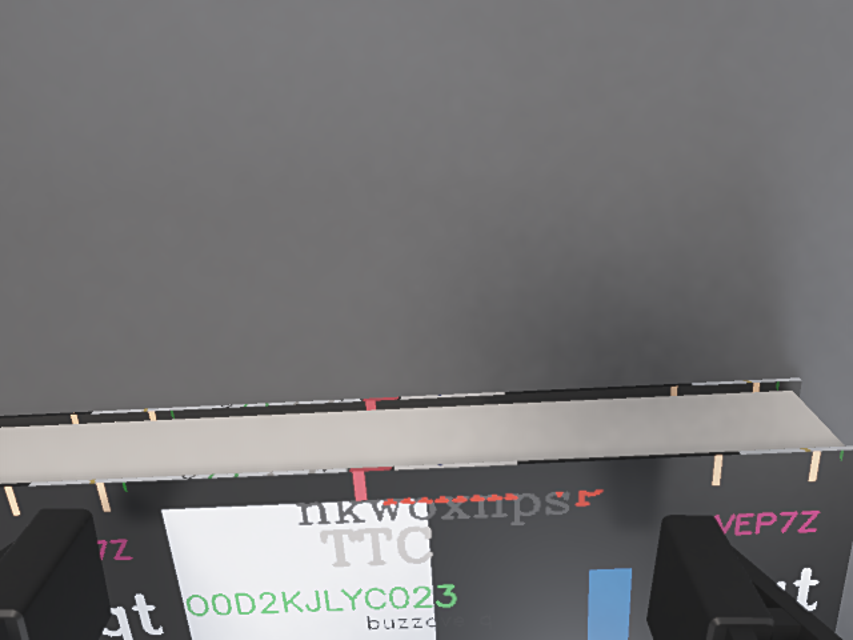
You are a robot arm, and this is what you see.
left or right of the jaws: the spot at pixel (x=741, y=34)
Right.
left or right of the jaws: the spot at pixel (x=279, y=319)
Left.
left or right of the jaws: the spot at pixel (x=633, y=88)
Right.
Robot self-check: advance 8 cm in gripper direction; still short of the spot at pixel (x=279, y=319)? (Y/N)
N.
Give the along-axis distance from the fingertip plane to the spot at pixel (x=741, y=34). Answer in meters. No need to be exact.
Approximately 0.03 m.
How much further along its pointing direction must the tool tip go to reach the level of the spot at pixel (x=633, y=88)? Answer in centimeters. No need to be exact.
Approximately 3 cm.
